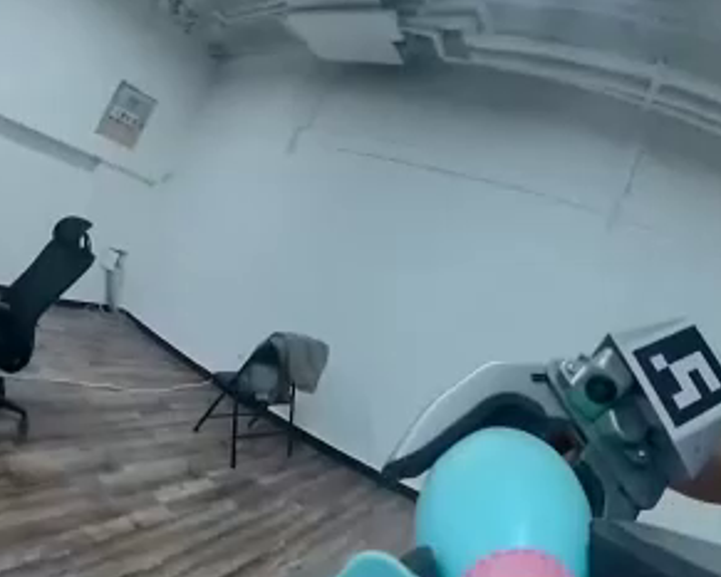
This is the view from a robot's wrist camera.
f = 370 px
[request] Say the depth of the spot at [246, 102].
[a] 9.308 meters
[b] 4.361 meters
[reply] b
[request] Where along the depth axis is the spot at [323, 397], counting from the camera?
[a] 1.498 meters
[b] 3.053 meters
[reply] b
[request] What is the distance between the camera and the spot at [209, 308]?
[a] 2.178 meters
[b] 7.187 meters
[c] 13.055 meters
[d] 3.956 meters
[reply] d
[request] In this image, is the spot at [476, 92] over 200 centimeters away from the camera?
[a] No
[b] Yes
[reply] b
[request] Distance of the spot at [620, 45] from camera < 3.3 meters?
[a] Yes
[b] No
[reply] a
